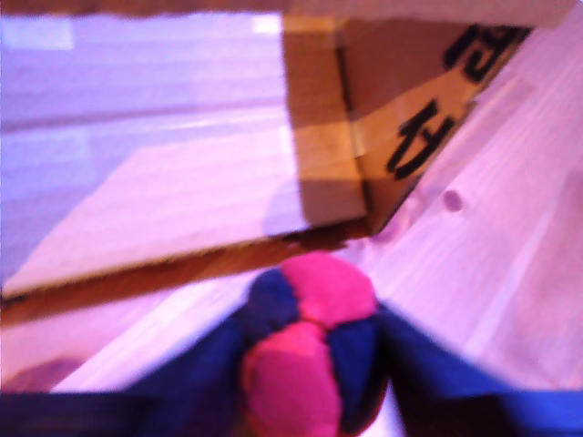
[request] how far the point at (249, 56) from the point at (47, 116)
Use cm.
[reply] 7.4 cm
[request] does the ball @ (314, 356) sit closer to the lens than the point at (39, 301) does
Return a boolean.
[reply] true
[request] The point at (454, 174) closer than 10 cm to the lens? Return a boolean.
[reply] false
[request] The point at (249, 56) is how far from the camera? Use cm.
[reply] 16.0 cm
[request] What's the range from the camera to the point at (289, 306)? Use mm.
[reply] 97 mm
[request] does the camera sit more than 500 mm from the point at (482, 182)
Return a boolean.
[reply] false
